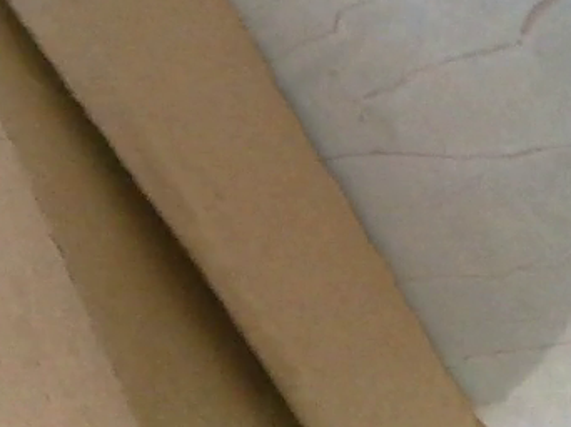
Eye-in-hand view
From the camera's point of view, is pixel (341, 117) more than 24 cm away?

no

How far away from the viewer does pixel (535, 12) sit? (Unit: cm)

11.8

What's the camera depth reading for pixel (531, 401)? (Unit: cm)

15.1

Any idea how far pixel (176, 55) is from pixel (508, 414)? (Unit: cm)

11.1

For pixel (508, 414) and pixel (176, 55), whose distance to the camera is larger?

pixel (508, 414)

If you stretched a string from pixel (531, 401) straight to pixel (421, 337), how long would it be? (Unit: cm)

2.9

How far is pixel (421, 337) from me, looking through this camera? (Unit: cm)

15.1

